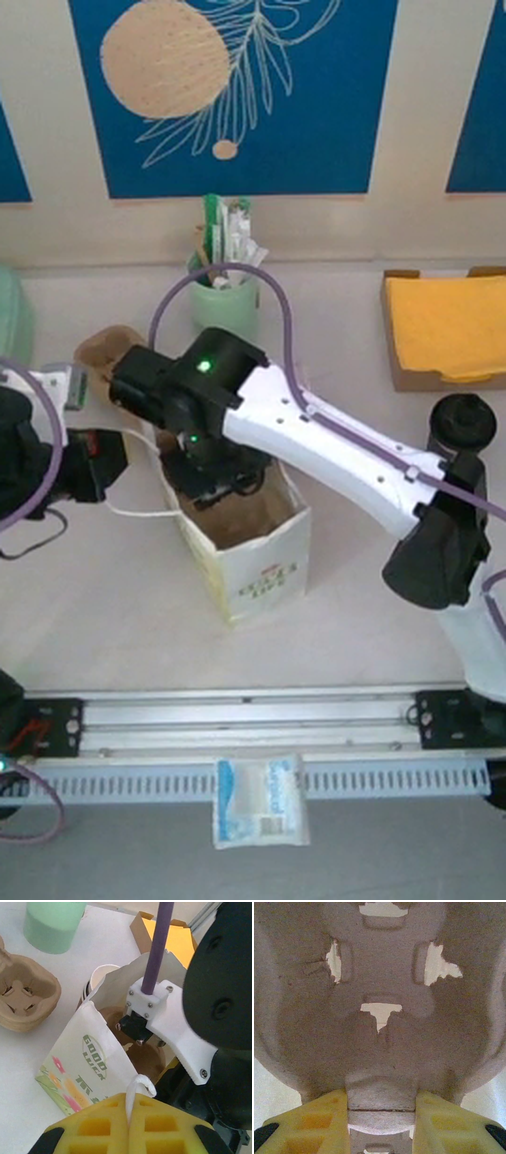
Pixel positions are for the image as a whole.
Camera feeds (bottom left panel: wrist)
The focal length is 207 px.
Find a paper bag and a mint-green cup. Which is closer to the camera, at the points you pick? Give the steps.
Paper bag: at (81, 1060), depth: about 17.7 cm
Mint-green cup: at (54, 925), depth: about 38.9 cm
Compare the depths: 17.7 < 38.9
Closer: paper bag
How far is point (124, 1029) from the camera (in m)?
0.152
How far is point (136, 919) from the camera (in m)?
0.601
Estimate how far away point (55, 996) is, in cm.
32.7
